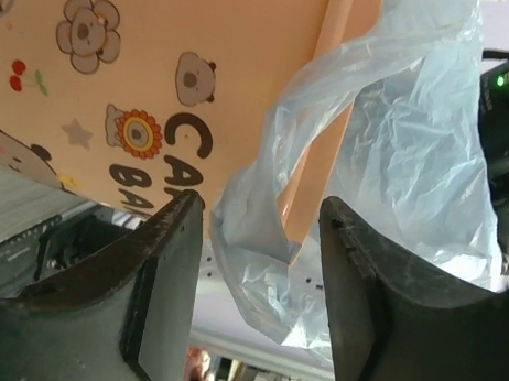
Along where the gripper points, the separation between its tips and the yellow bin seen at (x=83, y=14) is 3.1 in.
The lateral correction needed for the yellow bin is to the left.
